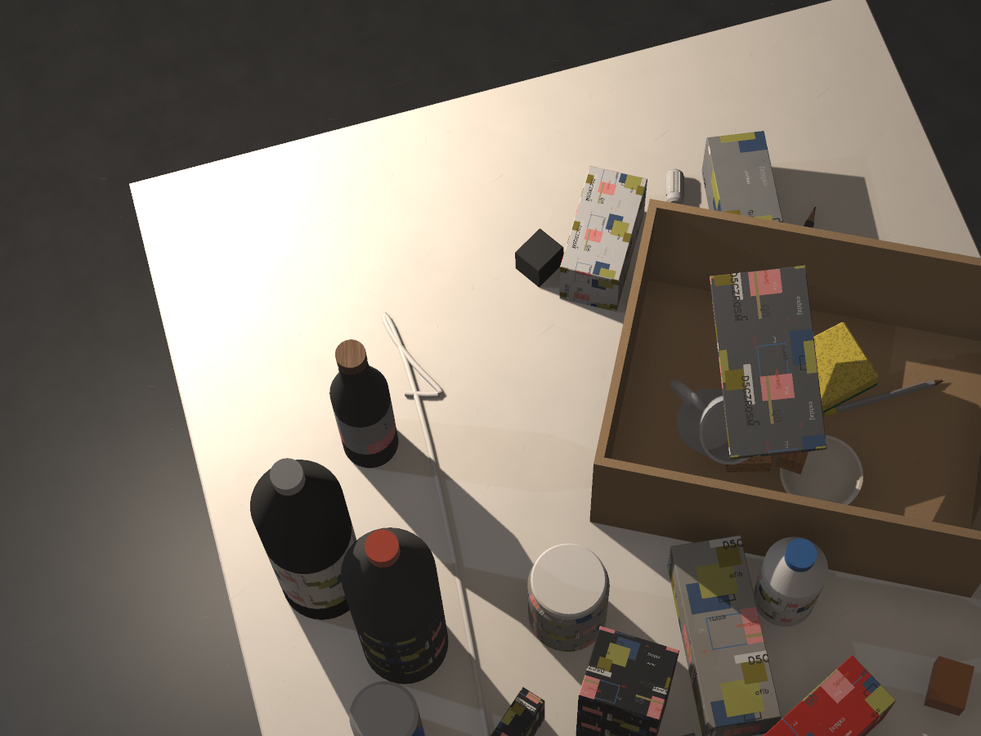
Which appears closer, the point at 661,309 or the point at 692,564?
the point at 692,564

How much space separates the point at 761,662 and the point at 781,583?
8.3cm

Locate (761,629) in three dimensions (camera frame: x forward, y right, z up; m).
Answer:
(1.861, 0.269, -0.259)

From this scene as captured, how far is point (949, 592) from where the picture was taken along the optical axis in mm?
1934

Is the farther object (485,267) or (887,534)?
(485,267)

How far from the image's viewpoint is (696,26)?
10.025ft

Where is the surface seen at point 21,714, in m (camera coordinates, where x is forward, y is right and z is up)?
(2.622, -0.655, -0.484)

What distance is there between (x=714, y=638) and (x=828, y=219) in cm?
53.1

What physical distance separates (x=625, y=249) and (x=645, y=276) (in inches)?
1.91

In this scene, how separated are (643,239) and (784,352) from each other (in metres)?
0.19

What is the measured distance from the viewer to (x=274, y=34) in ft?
10.07

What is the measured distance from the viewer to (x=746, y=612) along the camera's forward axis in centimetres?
186.7

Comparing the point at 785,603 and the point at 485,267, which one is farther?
the point at 485,267

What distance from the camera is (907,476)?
6.520 ft

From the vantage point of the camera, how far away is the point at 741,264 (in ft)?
6.59

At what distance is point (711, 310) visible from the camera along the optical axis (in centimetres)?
207.2

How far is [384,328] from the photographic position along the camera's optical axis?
6.814ft
